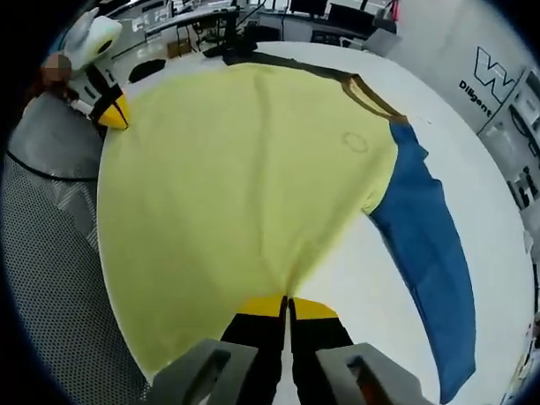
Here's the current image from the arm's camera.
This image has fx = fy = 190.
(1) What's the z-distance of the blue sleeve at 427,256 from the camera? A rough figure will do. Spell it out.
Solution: thirteen centimetres
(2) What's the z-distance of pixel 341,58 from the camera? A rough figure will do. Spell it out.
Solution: thirty-nine centimetres
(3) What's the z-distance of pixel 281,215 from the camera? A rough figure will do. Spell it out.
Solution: fourteen centimetres
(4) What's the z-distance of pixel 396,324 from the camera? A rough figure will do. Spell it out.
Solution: ten centimetres
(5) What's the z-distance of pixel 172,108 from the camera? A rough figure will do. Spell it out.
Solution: twenty-one centimetres
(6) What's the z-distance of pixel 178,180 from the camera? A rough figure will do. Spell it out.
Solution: fifteen centimetres
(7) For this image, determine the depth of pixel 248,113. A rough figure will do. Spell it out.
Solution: twenty centimetres
